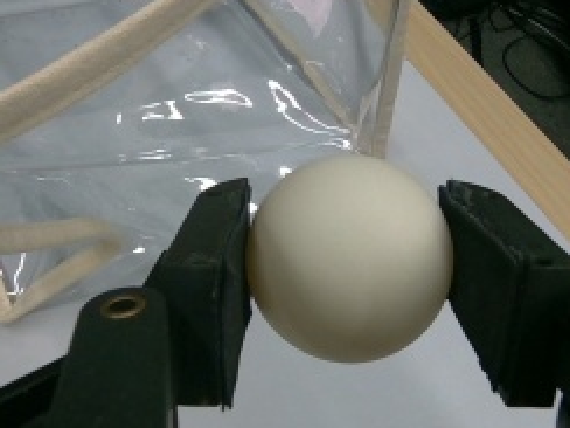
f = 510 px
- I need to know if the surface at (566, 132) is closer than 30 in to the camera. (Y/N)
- N
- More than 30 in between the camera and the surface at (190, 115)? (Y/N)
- N
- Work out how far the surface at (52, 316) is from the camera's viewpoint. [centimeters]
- 25.1 cm
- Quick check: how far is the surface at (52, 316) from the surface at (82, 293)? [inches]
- 0.7 in
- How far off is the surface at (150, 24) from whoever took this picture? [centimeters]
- 11.7 cm
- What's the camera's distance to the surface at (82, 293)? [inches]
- 10.3 in
